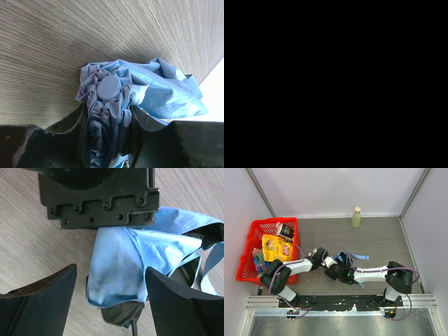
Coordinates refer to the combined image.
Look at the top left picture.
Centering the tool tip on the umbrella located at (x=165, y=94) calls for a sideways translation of 59 mm to the right.
